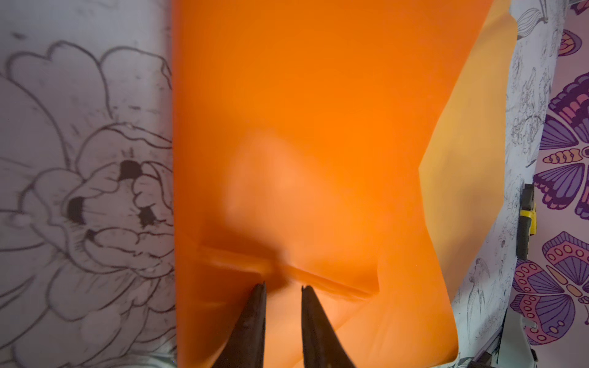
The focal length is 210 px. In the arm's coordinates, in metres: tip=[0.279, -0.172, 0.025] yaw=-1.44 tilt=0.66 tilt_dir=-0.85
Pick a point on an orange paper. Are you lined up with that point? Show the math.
Orange paper: pixel (313, 87)
Going straight down, the gripper lands at: (266, 283)
Offset right in the image ≈ 0.016 m
Offset up in the image ≈ 0.088 m
Image right, in the arm's axes = (cos(yaw), sin(yaw)) = (cos(-1.44), sin(-1.44)) = (0.130, -0.991)
Image up, in the arm's axes = (-sin(yaw), cos(yaw)) = (0.991, 0.130)
Move = offset right × image right + offset up × image up = 0.016 × (0.130, -0.991) + 0.088 × (0.991, 0.130) = (0.089, -0.004) m
Target = tip + move = (0.279, -0.172) + (0.089, -0.004) = (0.368, -0.176) m
Distance to move = √(0.089² + (-0.004)²) = 0.089 m
Lined up (within 0.02 m)? 0.089 ≥ 0.02, so no
